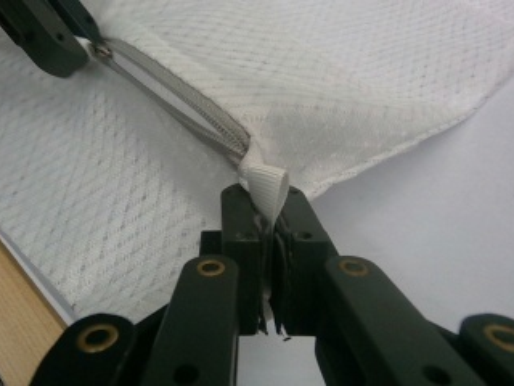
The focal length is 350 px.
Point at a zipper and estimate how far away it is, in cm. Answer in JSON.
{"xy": [193, 108], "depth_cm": 13.8}
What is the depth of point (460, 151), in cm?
19.0
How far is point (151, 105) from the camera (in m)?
0.16
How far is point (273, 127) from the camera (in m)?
0.15
